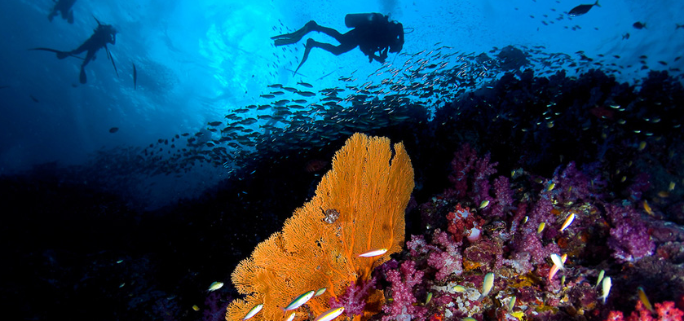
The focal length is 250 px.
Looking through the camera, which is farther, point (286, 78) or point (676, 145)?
point (286, 78)

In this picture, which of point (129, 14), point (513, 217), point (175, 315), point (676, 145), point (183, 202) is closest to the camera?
point (513, 217)

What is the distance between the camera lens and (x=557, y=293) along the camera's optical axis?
322 cm

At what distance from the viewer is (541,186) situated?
527cm

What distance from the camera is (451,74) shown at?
38.0ft

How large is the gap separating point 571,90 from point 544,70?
19.0 feet

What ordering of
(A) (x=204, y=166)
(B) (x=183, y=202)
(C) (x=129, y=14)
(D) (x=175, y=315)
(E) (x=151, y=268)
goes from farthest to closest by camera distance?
(C) (x=129, y=14) → (A) (x=204, y=166) → (B) (x=183, y=202) → (E) (x=151, y=268) → (D) (x=175, y=315)

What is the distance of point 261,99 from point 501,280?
43150mm

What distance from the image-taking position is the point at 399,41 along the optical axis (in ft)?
32.8

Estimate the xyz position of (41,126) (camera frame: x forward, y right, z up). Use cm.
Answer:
(3128, -3829, 434)

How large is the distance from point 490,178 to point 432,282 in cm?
525

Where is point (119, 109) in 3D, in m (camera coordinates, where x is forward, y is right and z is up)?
(36.72, -33.29, 7.64)

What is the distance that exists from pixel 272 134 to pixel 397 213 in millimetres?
11314

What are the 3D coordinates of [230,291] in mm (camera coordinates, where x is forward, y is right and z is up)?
(9376, -4257, -4962)

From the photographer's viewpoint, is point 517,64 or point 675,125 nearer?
point 675,125

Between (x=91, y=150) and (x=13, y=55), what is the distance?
646 inches

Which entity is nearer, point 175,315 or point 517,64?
point 175,315

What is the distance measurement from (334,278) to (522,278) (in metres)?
2.70

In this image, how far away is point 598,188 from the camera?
5471 mm

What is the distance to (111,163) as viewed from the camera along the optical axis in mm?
24881

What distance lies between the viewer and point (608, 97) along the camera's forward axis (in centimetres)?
853

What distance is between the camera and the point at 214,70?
118ft

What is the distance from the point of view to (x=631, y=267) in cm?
317
